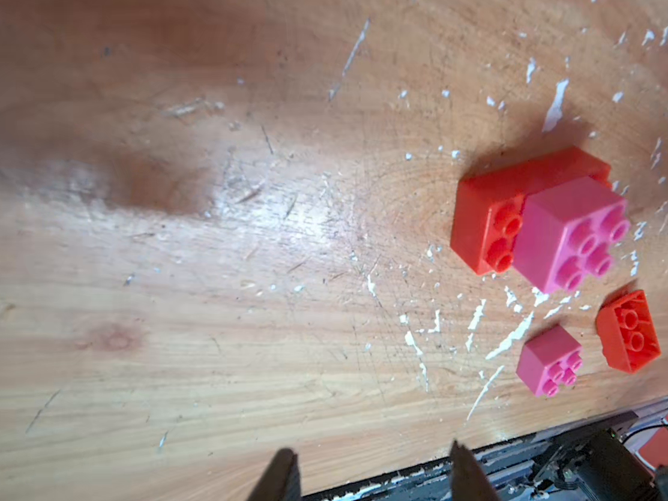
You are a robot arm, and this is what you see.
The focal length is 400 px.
Q1. What's the distance to pixel x=417, y=203 from the camera position (centimeters)?
A1. 14.8

Q2. Assess if pixel x=455, y=88 is at a larger distance from the camera than pixel x=84, y=57.
A2. Yes.

Q3. What's the additional depth of pixel x=656, y=53 compared with pixel x=230, y=27 (centimeters)?
A3. 6.2

